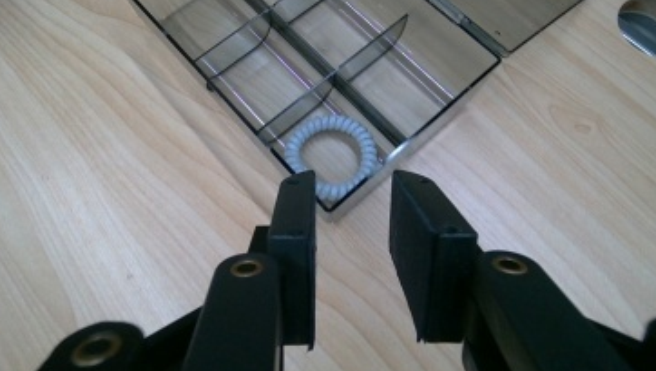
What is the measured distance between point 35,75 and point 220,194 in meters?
0.149

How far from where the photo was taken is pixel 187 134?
0.237 m

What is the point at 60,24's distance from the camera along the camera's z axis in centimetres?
25.8

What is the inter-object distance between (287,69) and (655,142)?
0.759ft

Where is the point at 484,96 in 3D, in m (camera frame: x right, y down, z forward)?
(0.099, -0.056, 0.249)

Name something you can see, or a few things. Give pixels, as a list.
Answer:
- ring (332, 154)

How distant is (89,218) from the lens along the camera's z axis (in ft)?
0.726

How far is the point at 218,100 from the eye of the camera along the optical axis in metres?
0.244

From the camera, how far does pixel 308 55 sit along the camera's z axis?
25.4 centimetres

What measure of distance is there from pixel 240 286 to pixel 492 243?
0.191 metres

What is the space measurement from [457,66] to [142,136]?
20.2 cm

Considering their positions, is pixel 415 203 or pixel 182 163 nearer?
pixel 415 203

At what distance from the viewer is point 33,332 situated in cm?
20.4

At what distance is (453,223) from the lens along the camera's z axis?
77 mm

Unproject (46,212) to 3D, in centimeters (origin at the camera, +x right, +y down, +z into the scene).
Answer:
(-16.2, 1.6, 22.1)

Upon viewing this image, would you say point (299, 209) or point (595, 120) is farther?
point (595, 120)

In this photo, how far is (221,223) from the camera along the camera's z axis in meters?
0.222

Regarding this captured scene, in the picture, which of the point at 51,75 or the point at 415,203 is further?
the point at 51,75
